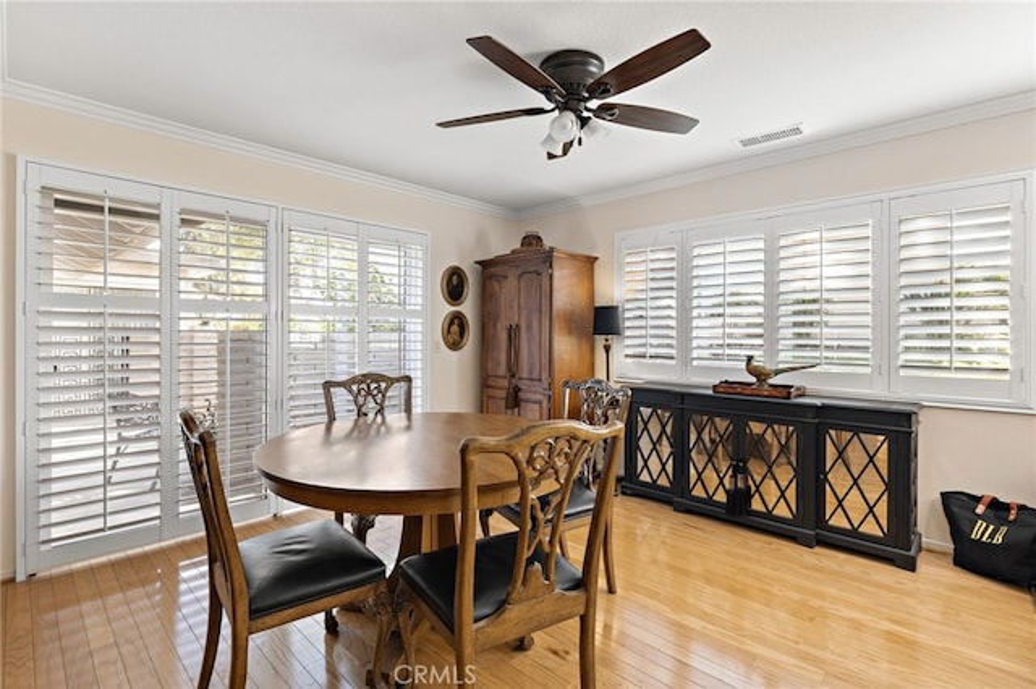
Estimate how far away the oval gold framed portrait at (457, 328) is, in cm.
469.1
